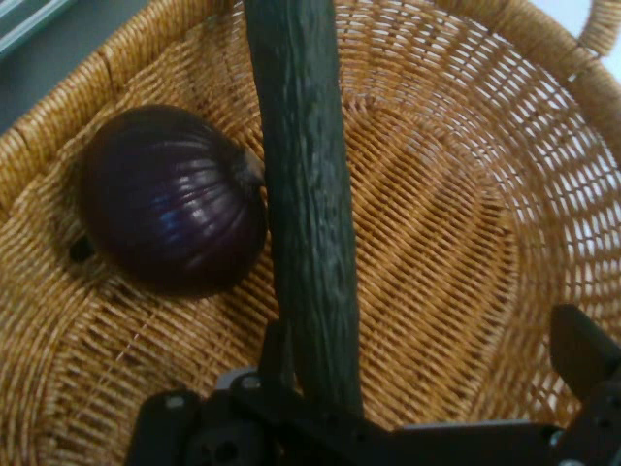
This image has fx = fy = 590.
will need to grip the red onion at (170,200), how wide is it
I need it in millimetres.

A gripper closing on the red onion at (170,200) needs an opening of about 80 millimetres.

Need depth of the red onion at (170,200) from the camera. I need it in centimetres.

The z-distance from the camera to the red onion at (170,200) is 22 centimetres.

